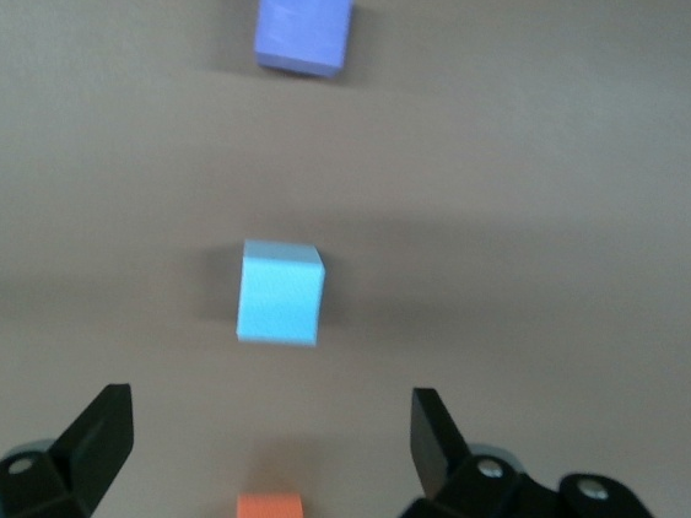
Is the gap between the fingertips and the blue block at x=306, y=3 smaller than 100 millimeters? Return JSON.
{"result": false}
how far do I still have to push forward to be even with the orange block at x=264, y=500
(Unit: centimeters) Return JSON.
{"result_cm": 25.8}
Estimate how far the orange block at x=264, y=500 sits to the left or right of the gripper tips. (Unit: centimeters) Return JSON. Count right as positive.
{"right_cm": -2.8}
